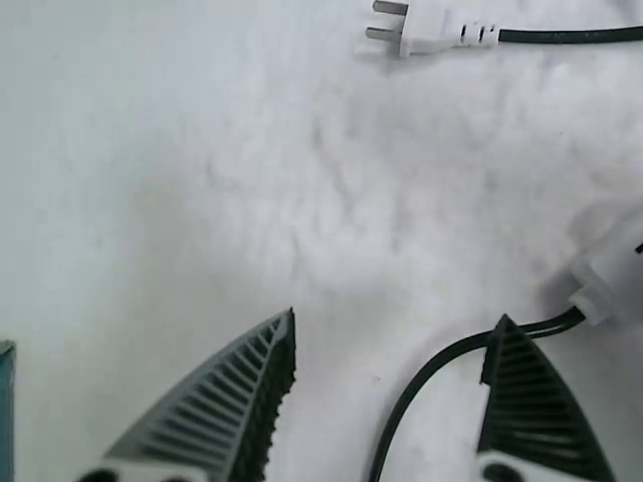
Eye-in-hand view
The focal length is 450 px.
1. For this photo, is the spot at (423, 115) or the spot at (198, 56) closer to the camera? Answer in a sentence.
The spot at (423, 115) and the spot at (198, 56) differ in depth, and the closer of them is the spot at (423, 115).
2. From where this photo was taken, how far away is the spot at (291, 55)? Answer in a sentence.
The camera sees the spot at (291, 55) at a depth of 207 millimetres.
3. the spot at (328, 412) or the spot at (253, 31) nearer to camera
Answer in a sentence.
Of the spot at (328, 412) and the spot at (253, 31), the one in front from the camera's view is the spot at (328, 412).
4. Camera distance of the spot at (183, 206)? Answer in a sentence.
The camera depth at the spot at (183, 206) is 205 millimetres.
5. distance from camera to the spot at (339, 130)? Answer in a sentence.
Looking through the camera, the spot at (339, 130) is about 193 millimetres away.
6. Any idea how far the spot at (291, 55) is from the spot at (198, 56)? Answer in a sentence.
The 3D distance between the spot at (291, 55) and the spot at (198, 56) comes to 48 millimetres.
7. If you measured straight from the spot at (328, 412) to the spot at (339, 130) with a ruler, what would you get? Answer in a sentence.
In the real scene, the spot at (328, 412) and the spot at (339, 130) are separated by 114 millimetres, point to point.
